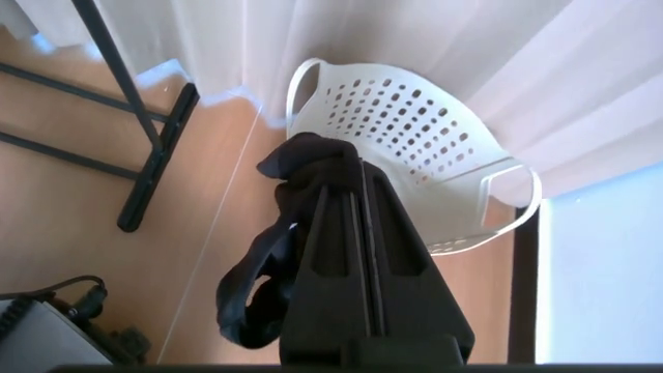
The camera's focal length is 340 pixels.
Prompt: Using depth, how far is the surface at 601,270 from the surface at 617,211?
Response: 0.137 m

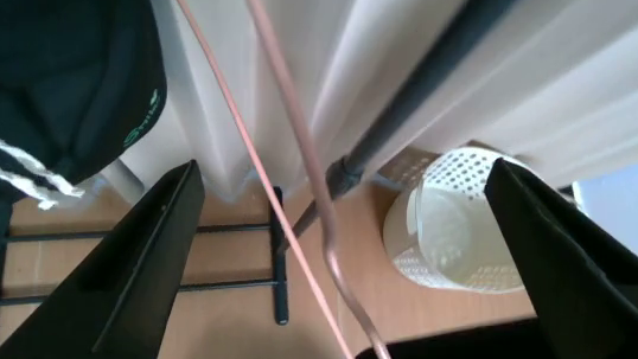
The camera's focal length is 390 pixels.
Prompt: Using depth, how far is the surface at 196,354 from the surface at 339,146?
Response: 0.698 m

